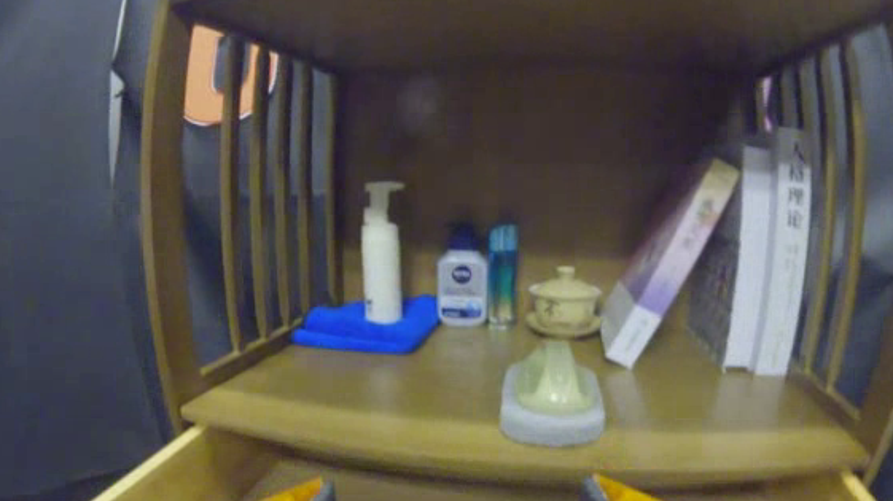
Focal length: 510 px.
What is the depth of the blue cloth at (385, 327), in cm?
57.7
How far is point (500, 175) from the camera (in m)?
0.61
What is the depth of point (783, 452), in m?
0.29
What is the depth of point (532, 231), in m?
0.62
